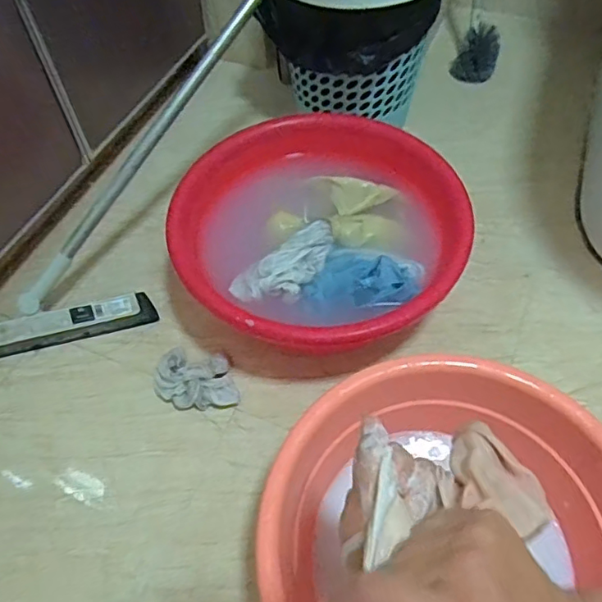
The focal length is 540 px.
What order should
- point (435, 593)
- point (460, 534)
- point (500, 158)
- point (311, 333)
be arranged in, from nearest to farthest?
point (435, 593), point (460, 534), point (311, 333), point (500, 158)

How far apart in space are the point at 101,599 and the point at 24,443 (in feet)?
0.680

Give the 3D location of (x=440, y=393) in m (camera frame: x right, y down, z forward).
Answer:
(0.142, 0.094, 0.548)

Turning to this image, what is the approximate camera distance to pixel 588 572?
0.498m

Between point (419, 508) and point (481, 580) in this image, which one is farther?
point (419, 508)

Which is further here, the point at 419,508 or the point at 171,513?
the point at 171,513

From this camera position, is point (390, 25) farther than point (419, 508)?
Yes

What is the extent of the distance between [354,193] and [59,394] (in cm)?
46.4

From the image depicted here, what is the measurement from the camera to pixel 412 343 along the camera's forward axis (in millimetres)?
697

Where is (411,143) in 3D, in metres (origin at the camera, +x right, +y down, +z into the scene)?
(0.146, -0.209, 0.717)

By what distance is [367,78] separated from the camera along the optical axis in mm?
789

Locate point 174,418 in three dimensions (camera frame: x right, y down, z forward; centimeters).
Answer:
(-15.3, 14.2, 65.1)

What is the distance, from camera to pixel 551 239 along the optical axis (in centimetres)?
77.8

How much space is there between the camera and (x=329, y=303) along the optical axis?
0.650m

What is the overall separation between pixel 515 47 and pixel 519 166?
28.6cm

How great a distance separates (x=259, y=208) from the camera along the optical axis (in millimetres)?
735

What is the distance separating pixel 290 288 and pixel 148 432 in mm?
242

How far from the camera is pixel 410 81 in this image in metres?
0.823

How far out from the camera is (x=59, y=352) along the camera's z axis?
715 millimetres

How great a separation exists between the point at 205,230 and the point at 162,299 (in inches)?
4.85

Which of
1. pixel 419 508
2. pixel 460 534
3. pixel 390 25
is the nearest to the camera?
pixel 460 534

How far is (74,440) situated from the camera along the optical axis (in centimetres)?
64.7

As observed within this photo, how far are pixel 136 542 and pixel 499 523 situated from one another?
43.6cm
